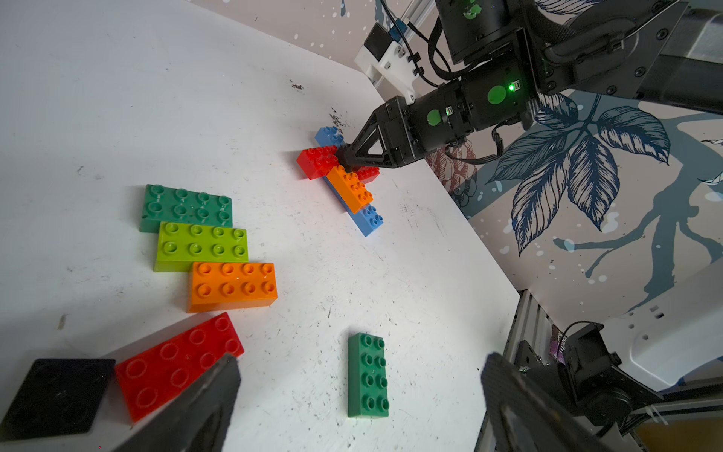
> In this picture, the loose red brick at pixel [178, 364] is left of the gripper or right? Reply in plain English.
Left, judging by the image.
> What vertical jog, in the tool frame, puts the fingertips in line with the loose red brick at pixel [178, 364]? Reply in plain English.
That's 2.3 inches down, gripper frame.
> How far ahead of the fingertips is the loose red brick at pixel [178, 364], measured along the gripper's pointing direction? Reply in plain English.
I'd say 1.6 inches.
